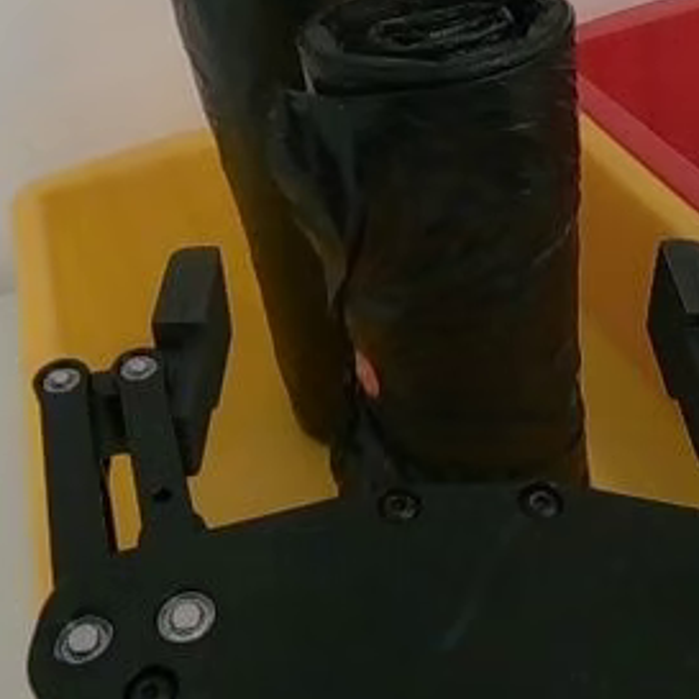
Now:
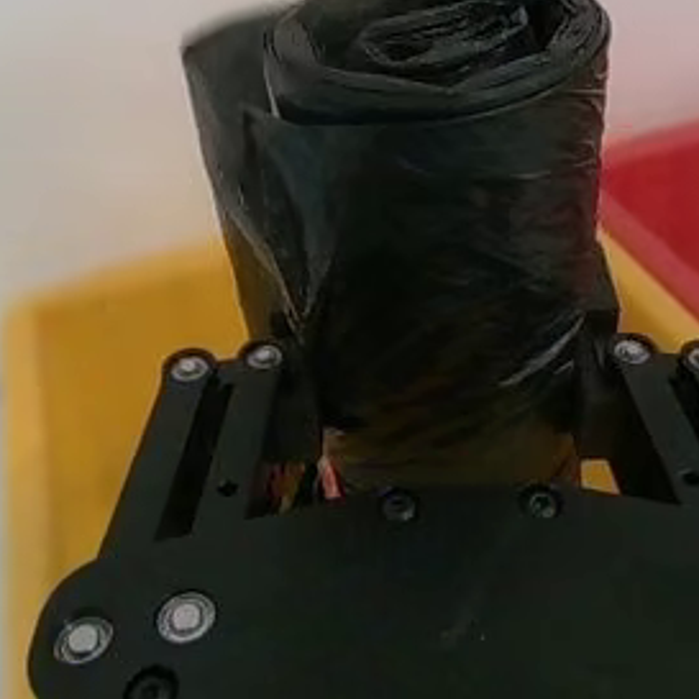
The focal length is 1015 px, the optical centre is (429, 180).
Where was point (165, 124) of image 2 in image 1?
[152, 26]
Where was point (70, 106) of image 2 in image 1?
[61, 12]
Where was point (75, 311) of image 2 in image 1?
[78, 198]
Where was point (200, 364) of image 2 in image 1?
moved
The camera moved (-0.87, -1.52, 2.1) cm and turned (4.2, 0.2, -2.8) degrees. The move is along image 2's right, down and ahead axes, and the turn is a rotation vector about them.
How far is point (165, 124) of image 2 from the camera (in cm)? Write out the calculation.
Match in image 1: (152, 26)
Lens distortion: small
Without the rotation = (152, 26) rotated by (-4.2, -0.2, 2.8) degrees = (157, 88)
Shift in y = 88 − 124 = -36 px
Pixels from centre = 88 − 180 = -92 px
Depth = (focal length × move down − pixels from centre × move ahead) / shift = (1015 × (-1.52) − (-92) × 2.1) / (-36) = (-1542.8 − (-193.2)) / (-36) = -1349.6 / (-36) = 37.5 cm
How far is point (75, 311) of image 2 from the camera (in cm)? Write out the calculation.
Match in image 1: (78, 198)
Lens distortion: small
Without the rotation = (78, 198) rotated by (-4.2, -0.2, 2.8) degrees = (71, 255)
Shift in y = 255 − 311 = -56 px
Pixels from centre = 255 − 180 = 75 px
Depth = (focal length × move down − pixels from centre × move ahead) / shift = (1015 × (-1.52) − 75 × 2.1) / (-56) = (-1542.8 − 157.5) / (-56) = -1700.3 / (-56) = 30.4 cm
